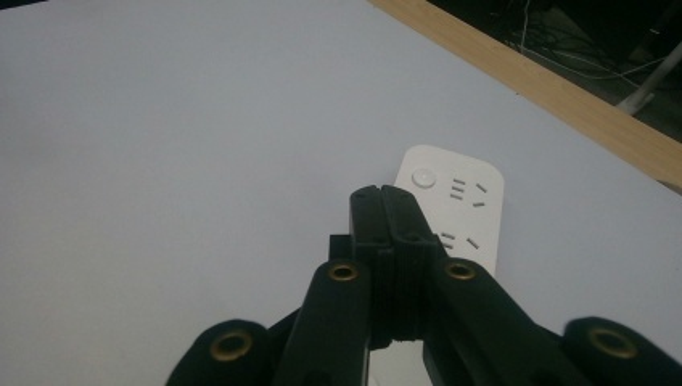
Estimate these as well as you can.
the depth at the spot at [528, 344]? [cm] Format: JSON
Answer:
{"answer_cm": 5.2}
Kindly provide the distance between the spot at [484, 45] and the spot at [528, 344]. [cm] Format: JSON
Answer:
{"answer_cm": 43.4}
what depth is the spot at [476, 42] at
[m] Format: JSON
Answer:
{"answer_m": 0.415}
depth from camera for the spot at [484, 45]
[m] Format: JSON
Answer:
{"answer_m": 0.411}
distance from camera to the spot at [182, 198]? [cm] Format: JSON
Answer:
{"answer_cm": 24.3}
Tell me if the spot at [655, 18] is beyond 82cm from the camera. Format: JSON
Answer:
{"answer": true}
